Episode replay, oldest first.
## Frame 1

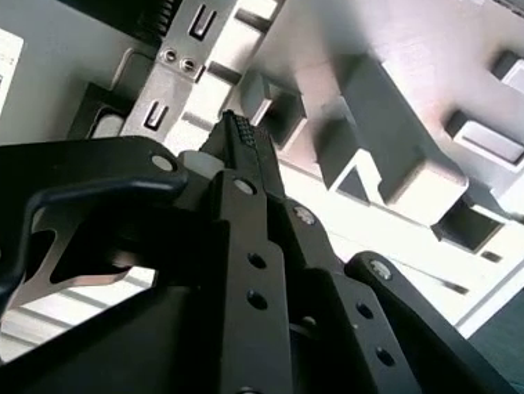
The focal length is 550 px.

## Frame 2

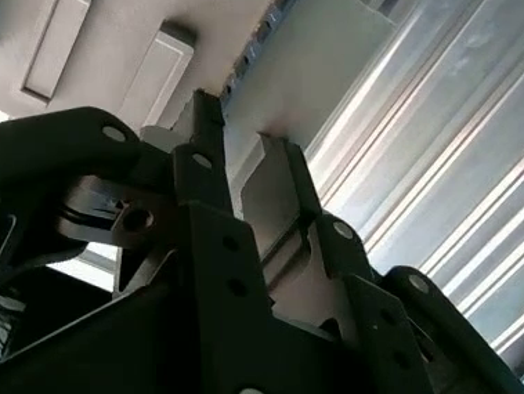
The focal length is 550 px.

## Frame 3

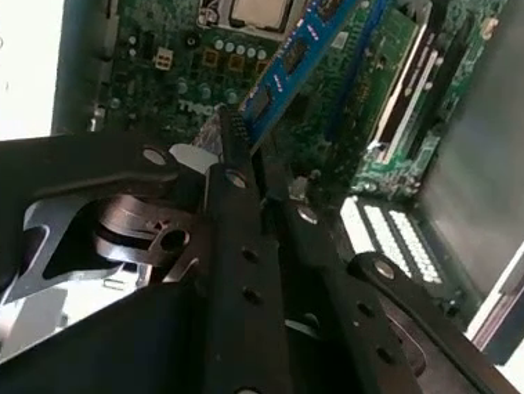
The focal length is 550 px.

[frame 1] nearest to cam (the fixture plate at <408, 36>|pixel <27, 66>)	pixel <27, 66>
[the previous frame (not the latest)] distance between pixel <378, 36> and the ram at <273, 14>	4.9 cm
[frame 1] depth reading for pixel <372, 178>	41.1 cm
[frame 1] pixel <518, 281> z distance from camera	48.8 cm
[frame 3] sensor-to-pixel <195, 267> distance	10.2 cm
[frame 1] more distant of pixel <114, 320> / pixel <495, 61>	pixel <495, 61>
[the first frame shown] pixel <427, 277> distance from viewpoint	47.9 cm
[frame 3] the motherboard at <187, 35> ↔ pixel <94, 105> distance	8.6 cm
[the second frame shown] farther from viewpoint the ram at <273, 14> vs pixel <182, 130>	the ram at <273, 14>
